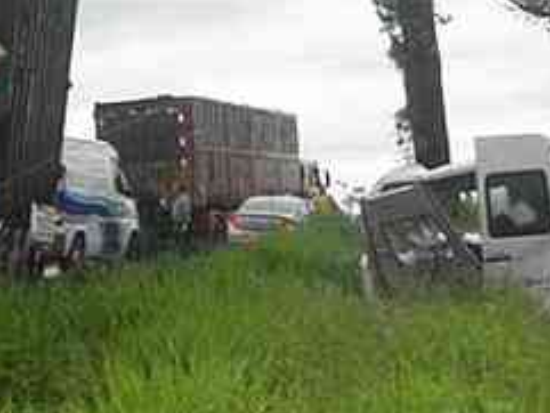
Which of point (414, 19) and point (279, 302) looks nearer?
point (279, 302)

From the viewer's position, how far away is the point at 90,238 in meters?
20.2

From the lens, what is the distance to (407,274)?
12.6 meters

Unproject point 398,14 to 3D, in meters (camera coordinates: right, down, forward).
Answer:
(1.48, -2.32, 18.29)

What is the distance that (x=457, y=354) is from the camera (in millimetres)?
7855

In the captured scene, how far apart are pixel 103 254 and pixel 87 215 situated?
0.64 metres

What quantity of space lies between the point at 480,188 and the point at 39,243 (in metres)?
4.72

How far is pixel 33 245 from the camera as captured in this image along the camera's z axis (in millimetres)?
14563

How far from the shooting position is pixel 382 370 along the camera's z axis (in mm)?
7322

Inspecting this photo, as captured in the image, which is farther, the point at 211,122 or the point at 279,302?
the point at 211,122

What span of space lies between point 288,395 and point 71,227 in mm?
12529

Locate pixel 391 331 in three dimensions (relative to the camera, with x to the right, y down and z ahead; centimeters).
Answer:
(66, 72, 874)

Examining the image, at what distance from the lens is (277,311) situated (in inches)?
369

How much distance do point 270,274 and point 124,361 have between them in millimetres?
6916

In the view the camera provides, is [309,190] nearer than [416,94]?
No

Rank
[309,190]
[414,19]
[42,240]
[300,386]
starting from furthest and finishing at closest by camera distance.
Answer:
[309,190] → [414,19] → [42,240] → [300,386]

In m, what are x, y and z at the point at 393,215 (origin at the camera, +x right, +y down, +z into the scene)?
(0.98, 0.08, 12.65)

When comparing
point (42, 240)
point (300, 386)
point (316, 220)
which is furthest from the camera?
point (316, 220)

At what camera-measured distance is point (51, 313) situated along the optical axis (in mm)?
9303

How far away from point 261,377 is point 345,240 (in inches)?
760

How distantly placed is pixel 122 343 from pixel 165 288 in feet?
6.91

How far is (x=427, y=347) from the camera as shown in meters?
8.06

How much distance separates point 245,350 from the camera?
24.8ft
